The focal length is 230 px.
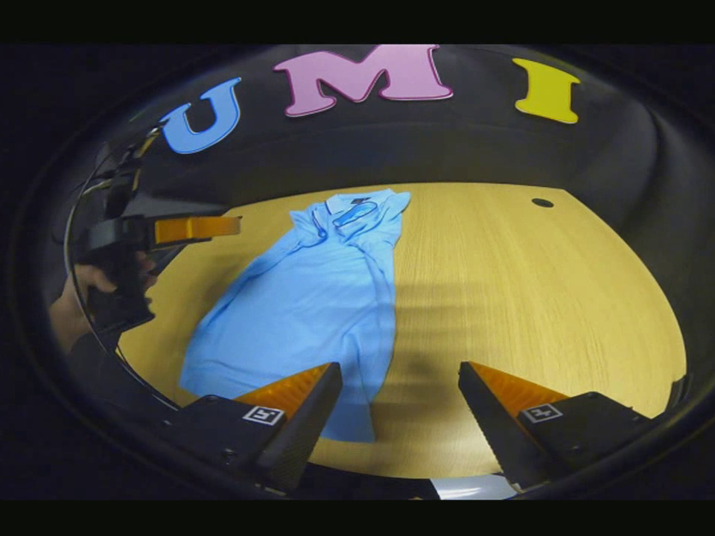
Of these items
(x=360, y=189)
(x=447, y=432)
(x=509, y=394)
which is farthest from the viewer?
(x=360, y=189)

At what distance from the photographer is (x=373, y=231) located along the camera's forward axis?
15.34 inches

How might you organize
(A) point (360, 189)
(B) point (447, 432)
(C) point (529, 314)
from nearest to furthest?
(B) point (447, 432), (C) point (529, 314), (A) point (360, 189)

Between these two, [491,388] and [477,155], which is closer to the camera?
[491,388]

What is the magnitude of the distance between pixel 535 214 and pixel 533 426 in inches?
18.98

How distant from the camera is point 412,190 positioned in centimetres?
52.8

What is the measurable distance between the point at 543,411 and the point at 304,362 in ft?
0.792

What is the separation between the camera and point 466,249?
12.31 inches

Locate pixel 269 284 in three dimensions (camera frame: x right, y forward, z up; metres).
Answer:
(-0.154, 0.364, -0.028)

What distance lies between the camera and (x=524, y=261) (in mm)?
261

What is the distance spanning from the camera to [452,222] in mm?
375

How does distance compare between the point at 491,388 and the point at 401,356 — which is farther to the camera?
the point at 401,356

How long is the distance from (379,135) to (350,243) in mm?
350

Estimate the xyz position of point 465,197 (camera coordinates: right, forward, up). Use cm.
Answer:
(23.7, 44.7, 18.9)

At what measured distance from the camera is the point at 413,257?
1.069ft

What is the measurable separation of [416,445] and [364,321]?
6.71 inches

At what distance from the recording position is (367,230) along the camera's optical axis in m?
0.404

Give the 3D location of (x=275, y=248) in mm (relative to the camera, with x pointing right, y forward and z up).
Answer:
(-177, 453, 50)

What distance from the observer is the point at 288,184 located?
68.1cm

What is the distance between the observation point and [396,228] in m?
0.393

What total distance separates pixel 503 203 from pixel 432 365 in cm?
42.5

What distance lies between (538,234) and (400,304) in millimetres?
294

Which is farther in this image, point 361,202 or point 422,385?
point 361,202
